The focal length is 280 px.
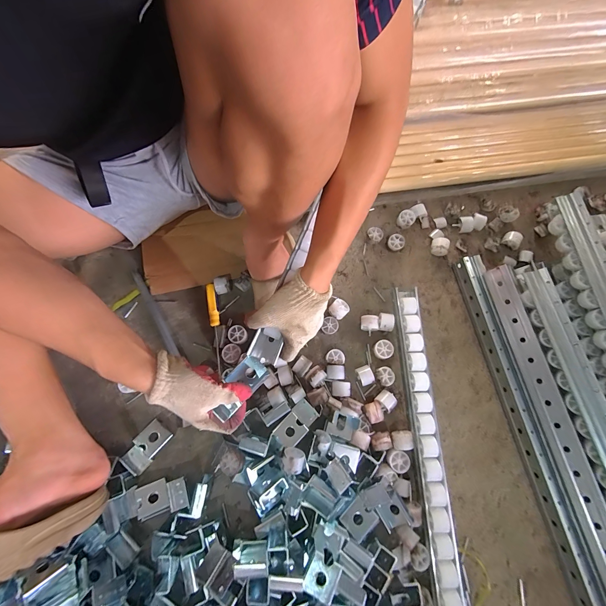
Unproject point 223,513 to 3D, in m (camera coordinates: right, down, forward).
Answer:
(-0.138, 0.365, 0.482)

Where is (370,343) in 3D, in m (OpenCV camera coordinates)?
(0.135, 0.082, 0.560)

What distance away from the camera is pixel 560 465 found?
45.6 centimetres

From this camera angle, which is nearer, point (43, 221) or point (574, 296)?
point (43, 221)

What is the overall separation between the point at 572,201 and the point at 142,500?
3.004ft

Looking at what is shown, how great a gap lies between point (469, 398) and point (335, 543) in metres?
0.35

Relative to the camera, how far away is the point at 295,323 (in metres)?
0.37

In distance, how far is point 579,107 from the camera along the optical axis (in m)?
0.73

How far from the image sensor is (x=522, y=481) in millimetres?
496

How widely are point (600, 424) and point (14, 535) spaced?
0.83 m

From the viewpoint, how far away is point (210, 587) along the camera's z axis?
38.6 cm

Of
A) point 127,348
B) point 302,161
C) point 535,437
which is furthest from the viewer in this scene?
point 535,437

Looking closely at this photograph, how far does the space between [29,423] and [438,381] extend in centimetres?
67.4

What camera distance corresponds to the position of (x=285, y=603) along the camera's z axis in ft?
1.38

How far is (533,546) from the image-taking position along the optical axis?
1.546 ft

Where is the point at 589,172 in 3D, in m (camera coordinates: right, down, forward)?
(0.717, -0.326, 0.697)

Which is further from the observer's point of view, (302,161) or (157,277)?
(157,277)

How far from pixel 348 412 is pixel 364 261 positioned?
1.029 ft

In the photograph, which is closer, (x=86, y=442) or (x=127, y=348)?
(x=127, y=348)

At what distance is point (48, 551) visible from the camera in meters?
0.36

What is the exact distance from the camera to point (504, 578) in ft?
1.50

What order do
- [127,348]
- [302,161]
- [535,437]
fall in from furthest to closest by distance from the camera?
[535,437] > [127,348] > [302,161]

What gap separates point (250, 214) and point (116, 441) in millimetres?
479
